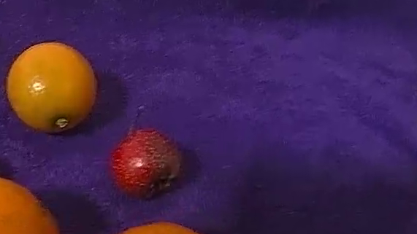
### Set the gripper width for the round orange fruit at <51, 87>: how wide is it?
About 3.2 centimeters.

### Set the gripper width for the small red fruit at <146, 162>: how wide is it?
About 2.3 centimeters.

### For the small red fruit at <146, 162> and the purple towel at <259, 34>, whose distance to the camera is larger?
The purple towel.

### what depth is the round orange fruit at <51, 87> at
About 14.9 centimeters.

